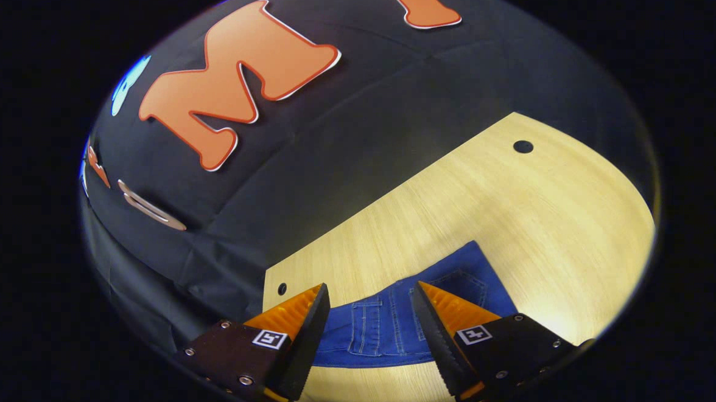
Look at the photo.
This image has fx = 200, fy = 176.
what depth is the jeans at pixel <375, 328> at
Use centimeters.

27.4 centimetres

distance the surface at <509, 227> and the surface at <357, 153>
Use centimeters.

35.5 centimetres

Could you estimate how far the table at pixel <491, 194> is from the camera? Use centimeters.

34.4 centimetres

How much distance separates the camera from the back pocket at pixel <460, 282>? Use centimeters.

25.5 centimetres

